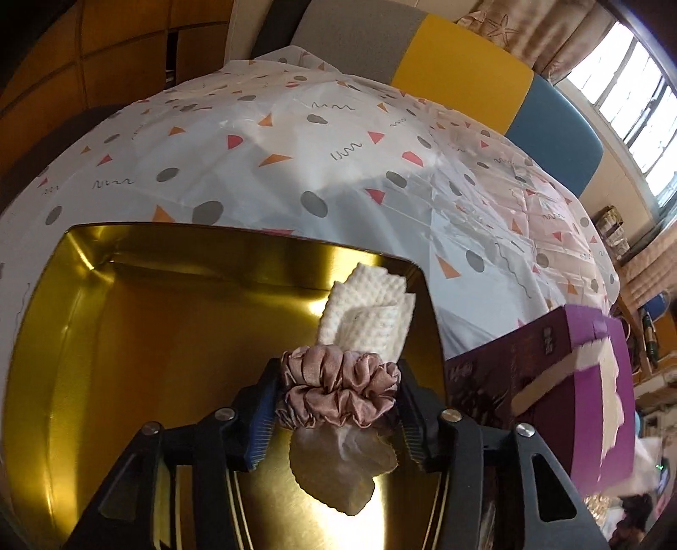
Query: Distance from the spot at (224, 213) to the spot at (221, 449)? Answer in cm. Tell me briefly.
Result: Around 20.0 cm, point to point.
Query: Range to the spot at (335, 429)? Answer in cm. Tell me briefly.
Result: 9.0 cm or so.
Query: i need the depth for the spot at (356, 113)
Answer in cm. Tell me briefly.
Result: Roughly 33.8 cm from the viewpoint.
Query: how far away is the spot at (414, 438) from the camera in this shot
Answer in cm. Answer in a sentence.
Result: The spot at (414, 438) sits about 7.2 cm away.
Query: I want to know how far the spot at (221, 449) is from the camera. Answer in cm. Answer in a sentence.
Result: It's about 5.7 cm away.
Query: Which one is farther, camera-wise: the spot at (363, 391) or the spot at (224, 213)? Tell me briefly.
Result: the spot at (224, 213)
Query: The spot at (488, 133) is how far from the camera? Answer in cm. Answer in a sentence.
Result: I'd say 54.7 cm.
